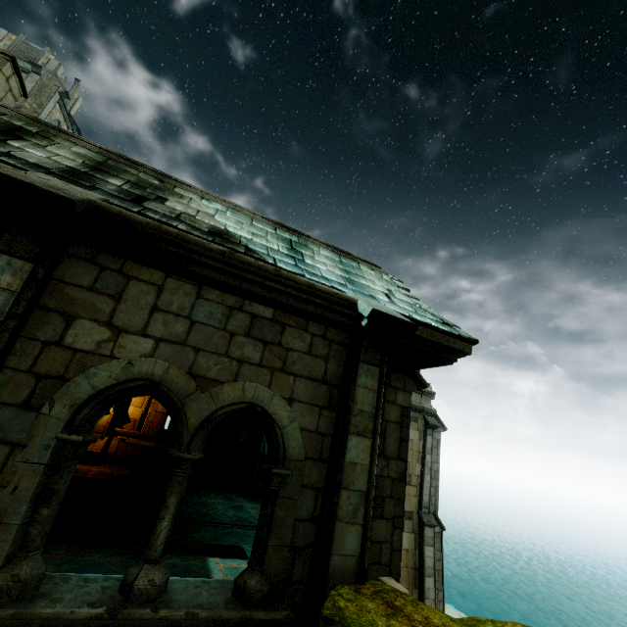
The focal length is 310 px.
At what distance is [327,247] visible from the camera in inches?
241

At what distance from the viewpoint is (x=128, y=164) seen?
488 cm

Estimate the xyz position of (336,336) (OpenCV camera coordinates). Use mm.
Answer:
(309, 309, 4207)

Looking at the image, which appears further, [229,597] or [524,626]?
[524,626]

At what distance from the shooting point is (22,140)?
13.2 feet

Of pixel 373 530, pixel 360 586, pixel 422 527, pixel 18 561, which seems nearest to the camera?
pixel 18 561

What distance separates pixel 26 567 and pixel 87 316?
2104 millimetres

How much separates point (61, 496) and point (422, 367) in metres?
5.41

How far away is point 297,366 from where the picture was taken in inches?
152

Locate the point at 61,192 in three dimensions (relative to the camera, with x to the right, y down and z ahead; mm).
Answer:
(-2345, -1125, 2914)

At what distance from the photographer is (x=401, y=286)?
627 centimetres

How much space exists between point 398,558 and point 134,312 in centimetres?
632

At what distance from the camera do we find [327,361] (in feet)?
13.3

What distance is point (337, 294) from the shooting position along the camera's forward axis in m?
4.08

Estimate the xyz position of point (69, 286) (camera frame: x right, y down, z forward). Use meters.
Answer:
(-2.44, -0.27, 3.12)

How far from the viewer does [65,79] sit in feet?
94.5

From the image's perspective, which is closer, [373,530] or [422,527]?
[373,530]

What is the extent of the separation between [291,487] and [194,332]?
2027 mm

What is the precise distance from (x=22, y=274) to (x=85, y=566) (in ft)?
16.1

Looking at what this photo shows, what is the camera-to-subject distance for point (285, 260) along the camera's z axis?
15.2 feet

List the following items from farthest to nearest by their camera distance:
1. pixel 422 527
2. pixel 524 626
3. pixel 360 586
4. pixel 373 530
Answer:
pixel 422 527
pixel 373 530
pixel 524 626
pixel 360 586

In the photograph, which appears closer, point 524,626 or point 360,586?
point 360,586

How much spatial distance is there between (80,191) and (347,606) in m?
4.85
